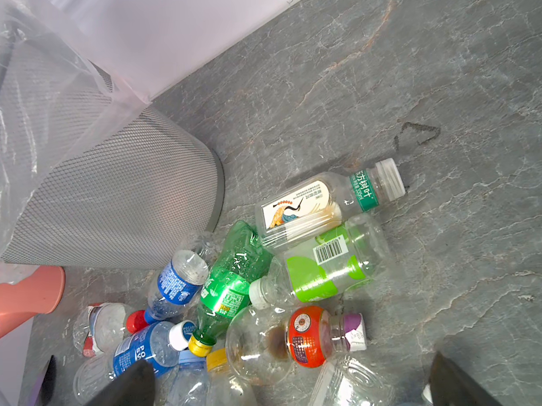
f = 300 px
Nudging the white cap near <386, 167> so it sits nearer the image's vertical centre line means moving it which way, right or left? Left
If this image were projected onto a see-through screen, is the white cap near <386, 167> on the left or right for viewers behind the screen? Left
